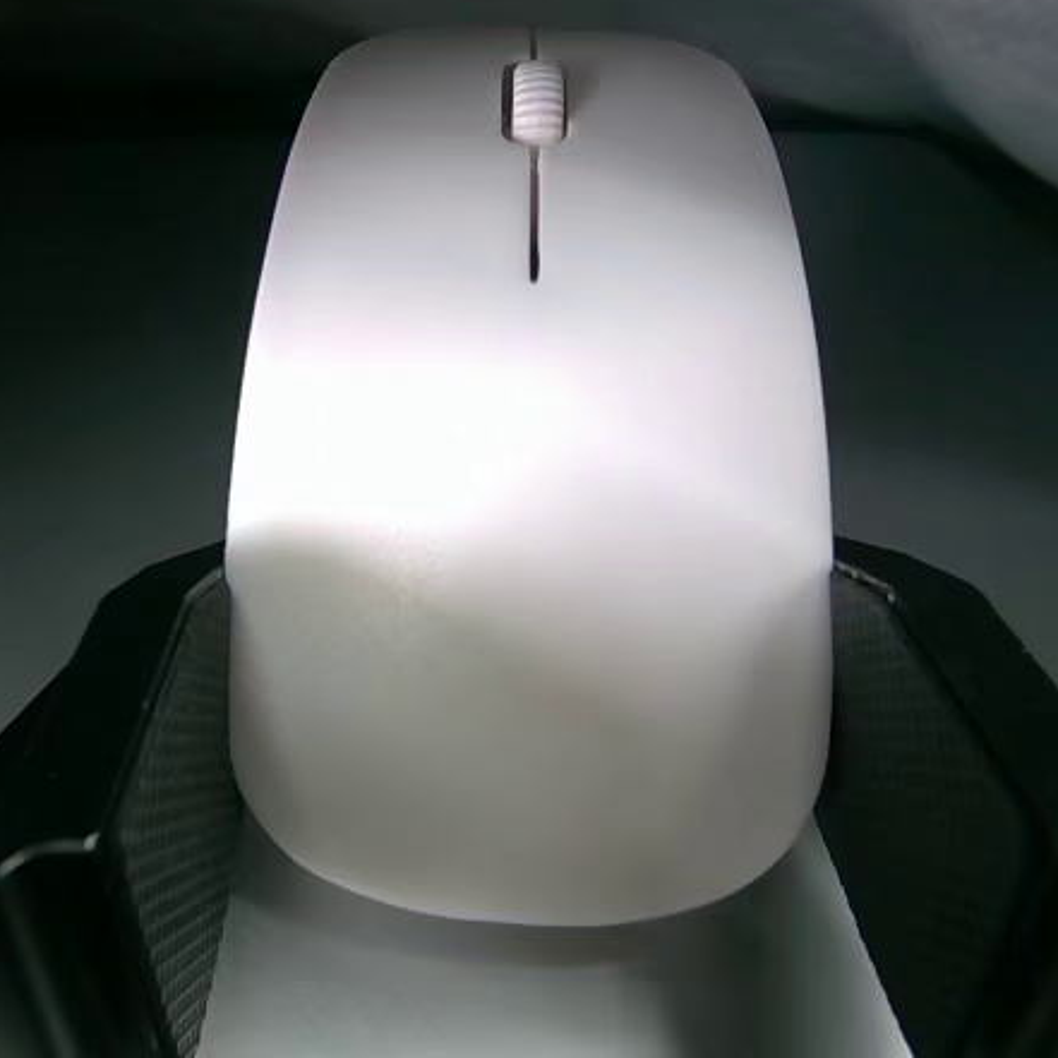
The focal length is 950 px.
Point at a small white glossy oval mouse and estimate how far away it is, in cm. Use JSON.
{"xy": [524, 457], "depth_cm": 7.6}
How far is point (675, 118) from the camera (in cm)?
9.4
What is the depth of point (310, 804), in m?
0.076
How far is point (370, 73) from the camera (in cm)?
9.7
